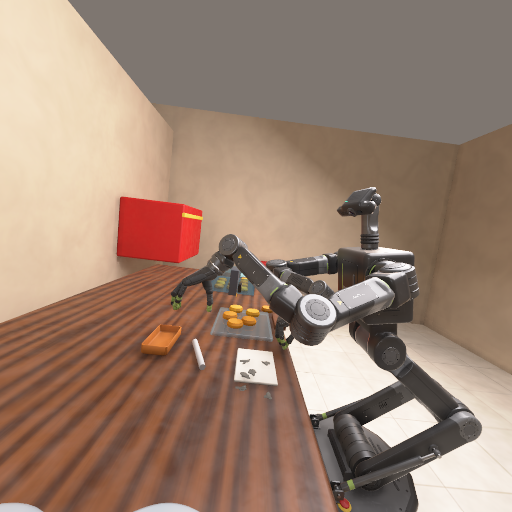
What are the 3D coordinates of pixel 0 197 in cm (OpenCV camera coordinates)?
(-125.0, -28.6, 122.4)

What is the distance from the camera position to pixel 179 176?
11.744ft

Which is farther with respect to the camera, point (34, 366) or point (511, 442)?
point (511, 442)

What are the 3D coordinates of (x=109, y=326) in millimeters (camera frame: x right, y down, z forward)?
(-533, 256, 910)

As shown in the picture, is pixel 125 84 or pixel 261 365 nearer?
pixel 261 365

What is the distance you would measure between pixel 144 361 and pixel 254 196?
3.147m

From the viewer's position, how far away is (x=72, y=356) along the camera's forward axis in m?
0.700

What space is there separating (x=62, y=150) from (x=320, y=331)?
1889 mm

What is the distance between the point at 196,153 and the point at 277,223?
1522 mm

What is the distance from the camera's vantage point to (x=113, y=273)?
7.697 ft

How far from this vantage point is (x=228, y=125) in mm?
3513

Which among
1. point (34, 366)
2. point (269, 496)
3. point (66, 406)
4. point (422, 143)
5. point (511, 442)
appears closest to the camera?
point (269, 496)

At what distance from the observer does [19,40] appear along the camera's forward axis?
48.21 inches

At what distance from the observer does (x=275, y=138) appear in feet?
11.622

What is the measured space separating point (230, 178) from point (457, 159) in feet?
10.736

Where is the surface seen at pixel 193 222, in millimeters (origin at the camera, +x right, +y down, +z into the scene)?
(-679, -364, 2719)

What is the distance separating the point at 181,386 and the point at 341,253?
76.1cm

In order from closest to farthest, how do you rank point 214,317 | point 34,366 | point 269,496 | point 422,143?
point 269,496 → point 34,366 → point 214,317 → point 422,143

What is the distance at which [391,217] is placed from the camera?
3690 millimetres

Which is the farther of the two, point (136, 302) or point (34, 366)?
point (136, 302)

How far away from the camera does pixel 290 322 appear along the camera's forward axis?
24.03 inches

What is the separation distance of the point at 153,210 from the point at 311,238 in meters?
2.262

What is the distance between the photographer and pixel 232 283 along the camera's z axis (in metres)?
1.261
